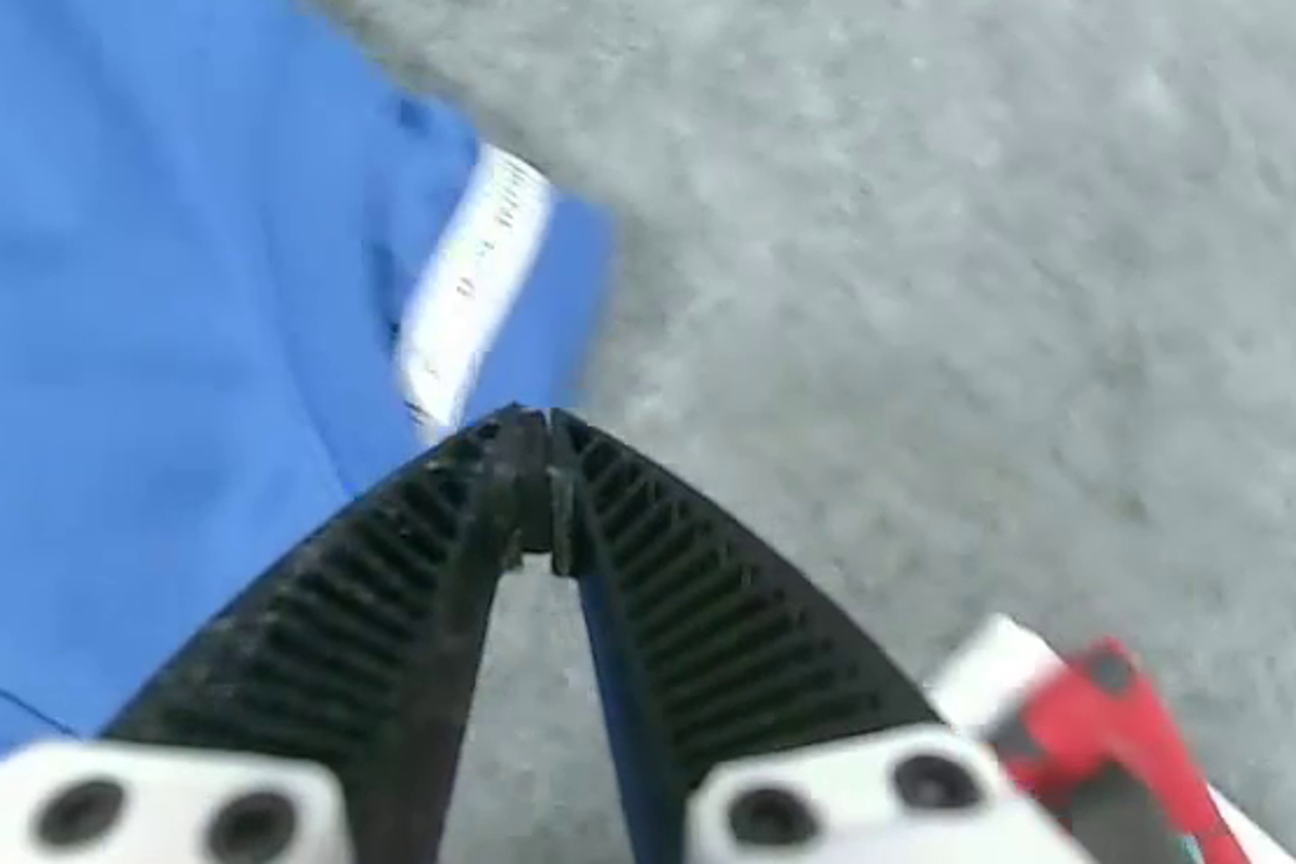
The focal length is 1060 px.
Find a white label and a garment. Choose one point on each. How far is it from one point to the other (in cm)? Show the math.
White label: pixel (476, 268), depth: about 19.1 cm
Garment: pixel (192, 257), depth: about 18.8 cm
Offset across the image: about 5.0 cm
Depth offset = 19.1 - 18.8 = 0.3 cm
Total distance = sqrt(offset across the image^2 + depth offset^2) = sqrt(5.0^2 + 0.3^2) = 5.0 cm
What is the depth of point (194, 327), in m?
0.190
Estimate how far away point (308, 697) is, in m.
0.087
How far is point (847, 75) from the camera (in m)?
0.205
